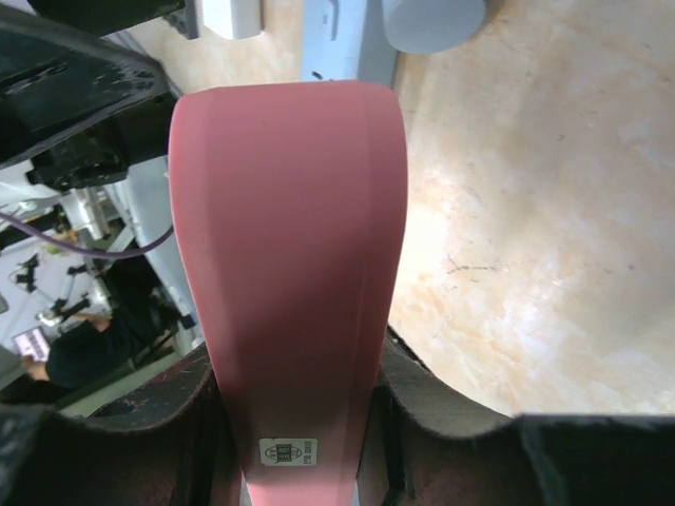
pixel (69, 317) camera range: 288.2 centimetres
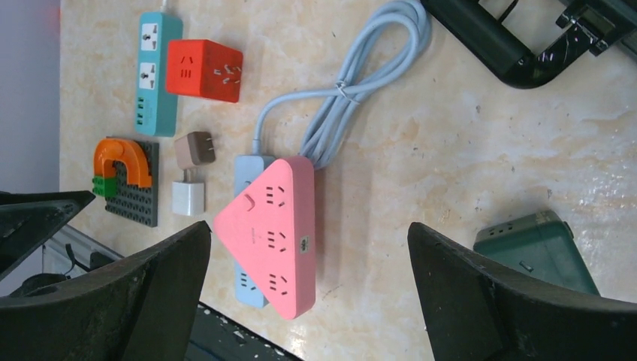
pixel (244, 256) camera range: 32.6 centimetres
